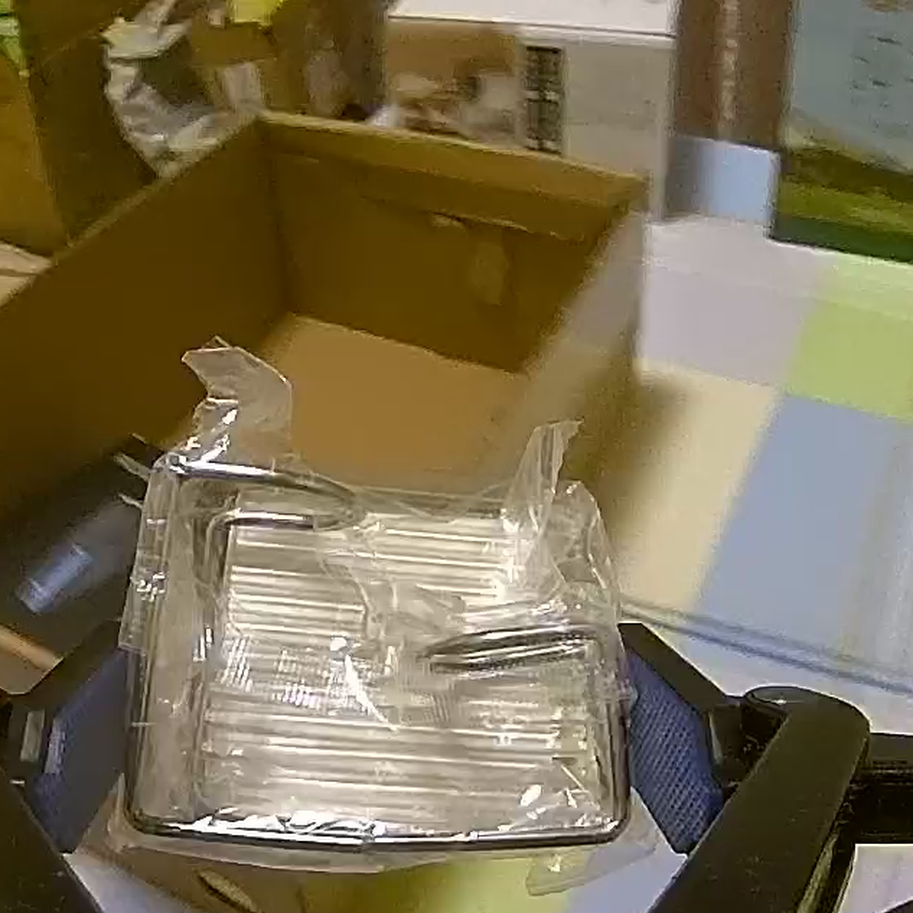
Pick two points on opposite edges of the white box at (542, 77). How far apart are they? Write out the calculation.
True span ~ 17.9 cm
Endpoints: (386, 65), (672, 87)
Span in the image = sqrt((672 - 386)**2 + (87 - 65)**2) = 287 px
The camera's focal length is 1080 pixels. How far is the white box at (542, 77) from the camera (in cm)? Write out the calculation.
Distance = focal length * true span / span in the image = 1080 * 17.9 / 287 = 67.4 cm
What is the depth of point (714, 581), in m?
0.445
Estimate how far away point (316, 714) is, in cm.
12.5
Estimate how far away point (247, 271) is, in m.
0.573
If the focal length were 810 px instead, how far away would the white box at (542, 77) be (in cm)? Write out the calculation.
Distance = focal length * true span / span in the image = 810 * 17.9 / 287 = 50.5 cm
